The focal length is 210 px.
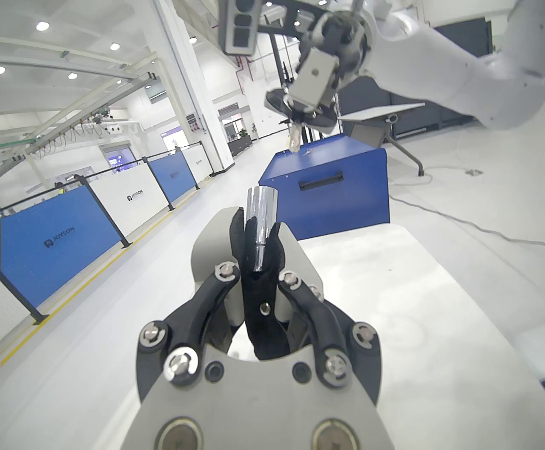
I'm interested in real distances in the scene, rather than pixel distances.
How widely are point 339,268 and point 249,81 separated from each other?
7688 mm

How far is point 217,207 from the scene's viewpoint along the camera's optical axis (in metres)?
3.513

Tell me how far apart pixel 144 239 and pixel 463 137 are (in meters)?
5.117

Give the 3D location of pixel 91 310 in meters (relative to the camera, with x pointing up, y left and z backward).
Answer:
(-0.784, 1.620, -1.860)

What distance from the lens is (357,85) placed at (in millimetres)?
3274

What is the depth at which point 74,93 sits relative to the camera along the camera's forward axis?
4543 millimetres

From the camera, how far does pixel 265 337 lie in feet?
0.350

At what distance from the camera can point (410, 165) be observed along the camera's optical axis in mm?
2517

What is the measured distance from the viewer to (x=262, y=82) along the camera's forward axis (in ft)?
20.994

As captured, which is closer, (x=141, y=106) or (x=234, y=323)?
(x=234, y=323)

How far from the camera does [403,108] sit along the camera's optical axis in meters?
2.053

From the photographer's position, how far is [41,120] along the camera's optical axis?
178.40 inches

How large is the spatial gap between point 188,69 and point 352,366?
5637mm

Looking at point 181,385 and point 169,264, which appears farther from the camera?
point 169,264

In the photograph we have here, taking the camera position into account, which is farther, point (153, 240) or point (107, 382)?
point (153, 240)

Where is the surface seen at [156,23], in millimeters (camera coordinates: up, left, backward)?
(3981, 2019, -3635)

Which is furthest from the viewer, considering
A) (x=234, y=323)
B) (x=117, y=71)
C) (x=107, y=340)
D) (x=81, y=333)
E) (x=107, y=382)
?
(x=117, y=71)

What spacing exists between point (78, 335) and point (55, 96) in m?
5.840

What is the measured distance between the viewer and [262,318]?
10.7 cm

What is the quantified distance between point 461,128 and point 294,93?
15.437 feet

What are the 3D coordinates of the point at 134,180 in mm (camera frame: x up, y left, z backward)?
(900, 2359, -3746)

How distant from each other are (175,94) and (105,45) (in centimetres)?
172.0

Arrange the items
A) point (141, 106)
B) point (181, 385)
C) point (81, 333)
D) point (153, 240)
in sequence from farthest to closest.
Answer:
point (141, 106) → point (153, 240) → point (81, 333) → point (181, 385)
